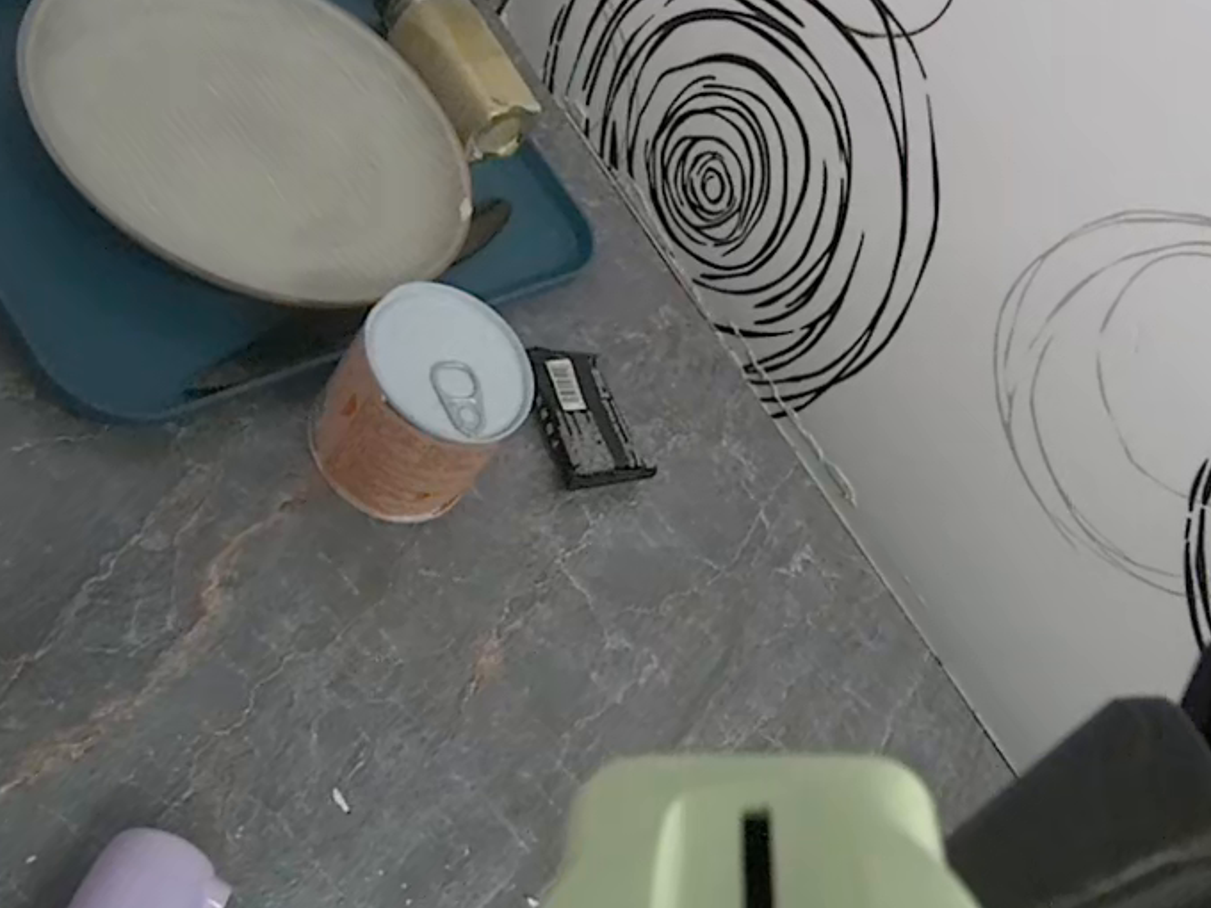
**Question:** Looking at the tan can located at (430,390), how wide is it?
(A) 6.9 cm (B) 2.1 cm (C) 3.8 cm (D) 12.6 cm
**Answer:** (A)

**Question:** At what distance from the camera does the tan can located at (430,390) appear?
(A) 161.1 cm (B) 88.2 cm (C) 48.3 cm
**Answer:** (C)

